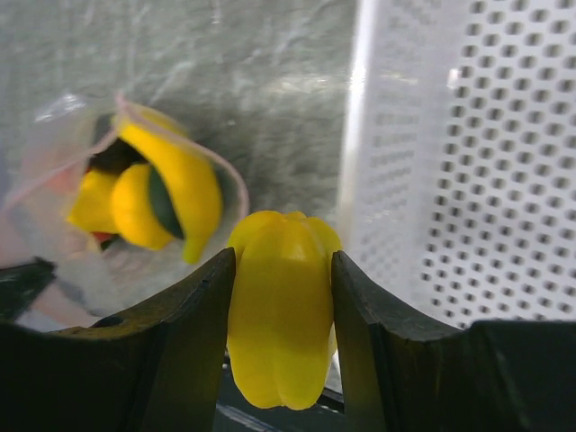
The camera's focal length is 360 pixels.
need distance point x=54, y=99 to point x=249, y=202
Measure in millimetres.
342 mm
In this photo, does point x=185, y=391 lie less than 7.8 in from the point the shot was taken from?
yes
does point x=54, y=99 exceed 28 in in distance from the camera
no
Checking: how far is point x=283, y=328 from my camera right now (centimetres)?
12.7 cm
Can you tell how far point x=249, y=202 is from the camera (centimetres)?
34.0 cm
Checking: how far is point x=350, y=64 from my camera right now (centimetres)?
25.8 cm
